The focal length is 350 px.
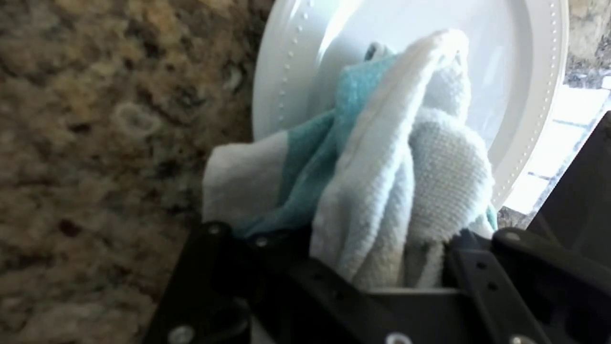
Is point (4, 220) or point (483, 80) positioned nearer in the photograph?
point (4, 220)

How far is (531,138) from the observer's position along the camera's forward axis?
212mm

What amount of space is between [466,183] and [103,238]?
12.9 centimetres

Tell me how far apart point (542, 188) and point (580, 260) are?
7.04 inches

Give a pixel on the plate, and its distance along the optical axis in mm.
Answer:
(496, 62), 192 mm

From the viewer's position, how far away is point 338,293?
3.40 inches

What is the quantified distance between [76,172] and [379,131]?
10.1 cm

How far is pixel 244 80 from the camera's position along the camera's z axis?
13.5 centimetres

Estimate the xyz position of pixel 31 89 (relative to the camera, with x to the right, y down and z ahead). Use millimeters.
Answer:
(-84, -25, 106)

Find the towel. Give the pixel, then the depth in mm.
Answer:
[373,157], 101 mm

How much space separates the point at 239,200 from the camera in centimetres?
12.9

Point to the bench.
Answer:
(96, 157)

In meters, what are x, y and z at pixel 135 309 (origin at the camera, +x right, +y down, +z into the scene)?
(-0.070, 0.055, 0.142)

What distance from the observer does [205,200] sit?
0.127 m

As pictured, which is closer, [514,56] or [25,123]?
[25,123]

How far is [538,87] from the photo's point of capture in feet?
0.665

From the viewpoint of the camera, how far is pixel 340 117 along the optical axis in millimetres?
121

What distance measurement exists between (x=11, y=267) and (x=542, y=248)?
175mm

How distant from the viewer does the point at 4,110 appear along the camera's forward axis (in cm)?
10.4
